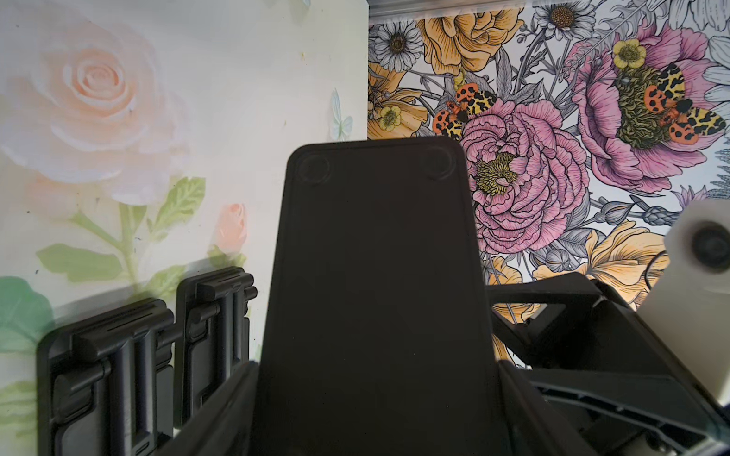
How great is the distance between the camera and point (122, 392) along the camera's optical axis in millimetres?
206

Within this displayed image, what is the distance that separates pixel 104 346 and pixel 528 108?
77.5 centimetres

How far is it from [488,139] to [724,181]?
0.468m

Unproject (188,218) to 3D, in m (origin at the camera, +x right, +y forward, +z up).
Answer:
(-0.146, 0.267, 0.008)

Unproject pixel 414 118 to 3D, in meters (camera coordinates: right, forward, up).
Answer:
(0.123, 0.747, 0.254)

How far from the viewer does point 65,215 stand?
0.186 meters

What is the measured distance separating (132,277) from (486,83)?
726 mm

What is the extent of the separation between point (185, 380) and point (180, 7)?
0.278m

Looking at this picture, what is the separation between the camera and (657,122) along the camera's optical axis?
0.608 metres

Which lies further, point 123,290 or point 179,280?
point 179,280

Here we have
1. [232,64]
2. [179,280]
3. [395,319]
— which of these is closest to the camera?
[395,319]

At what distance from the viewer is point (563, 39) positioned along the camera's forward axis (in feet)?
2.068

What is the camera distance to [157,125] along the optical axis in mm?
234

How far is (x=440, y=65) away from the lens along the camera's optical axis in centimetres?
71.0

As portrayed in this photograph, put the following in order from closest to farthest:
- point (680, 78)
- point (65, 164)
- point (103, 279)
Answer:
point (65, 164) → point (103, 279) → point (680, 78)

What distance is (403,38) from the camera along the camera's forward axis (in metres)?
0.723

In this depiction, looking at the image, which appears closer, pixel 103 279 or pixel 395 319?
pixel 395 319

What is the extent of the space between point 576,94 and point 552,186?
0.193 m

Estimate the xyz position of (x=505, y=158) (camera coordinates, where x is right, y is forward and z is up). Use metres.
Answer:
(0.328, 0.702, 0.154)

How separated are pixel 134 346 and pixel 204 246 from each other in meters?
0.095

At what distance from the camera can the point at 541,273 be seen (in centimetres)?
71.9

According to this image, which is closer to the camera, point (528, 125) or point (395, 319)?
point (395, 319)

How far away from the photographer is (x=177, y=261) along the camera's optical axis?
262 millimetres
